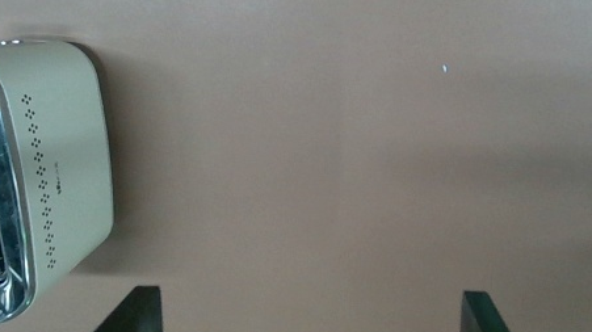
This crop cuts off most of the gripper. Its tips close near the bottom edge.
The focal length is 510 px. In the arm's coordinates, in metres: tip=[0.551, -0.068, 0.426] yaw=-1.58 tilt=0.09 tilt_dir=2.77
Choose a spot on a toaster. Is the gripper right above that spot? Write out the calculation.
Toaster: pixel (15, 150)
Going straight down, the gripper lands at: (347, 116)
Offset right in the picture ≈ -0.281 m
Offset up in the picture ≈ -0.001 m
Picture right, in the arm's axes = (cos(yaw), sin(yaw)) = (cos(-1.58), sin(-1.58)) = (-0.009, -1.000)
Picture up, in the arm's axes = (-sin(yaw), cos(yaw)) = (1.000, -0.009)
Move = offset right × picture right + offset up × picture up = -0.281 × (-0.009, -1.000) + (-0.001) × (1.000, -0.009) = (0.002, 0.281) m
Target = tip + move = (0.551, -0.068) + (0.002, 0.281) = (0.553, 0.213) m
Length of the move = √(0.002² + 0.281²) = 0.281 m
Lined up (within 0.02 m)? 0.281 ≥ 0.02, so no
